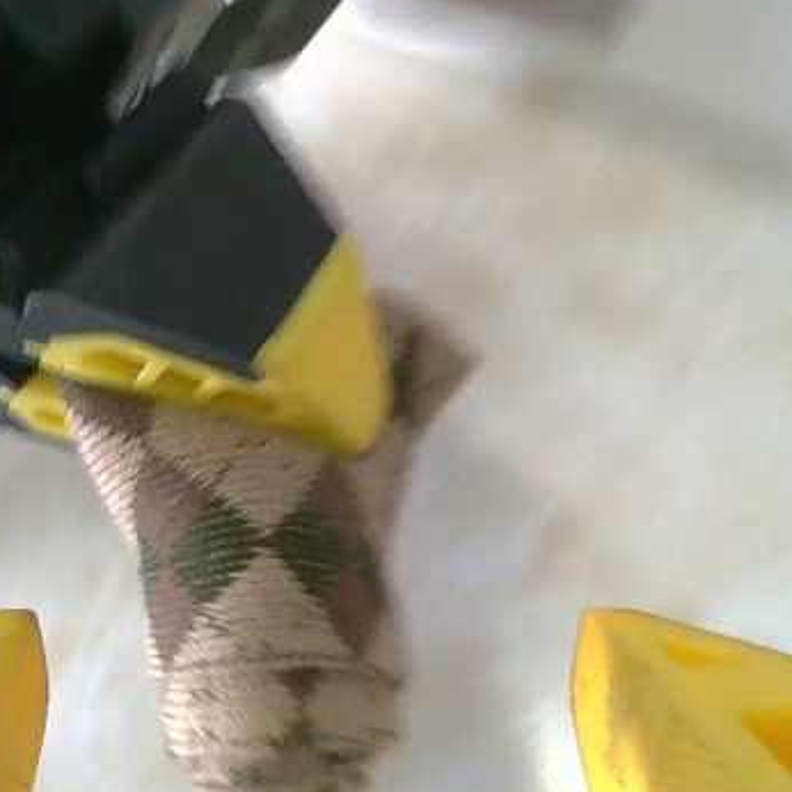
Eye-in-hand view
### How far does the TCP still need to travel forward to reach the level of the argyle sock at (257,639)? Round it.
Roughly 3 cm ahead of the tips.

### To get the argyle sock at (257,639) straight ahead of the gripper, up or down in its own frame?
Go down.

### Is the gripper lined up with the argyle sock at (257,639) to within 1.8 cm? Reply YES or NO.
NO

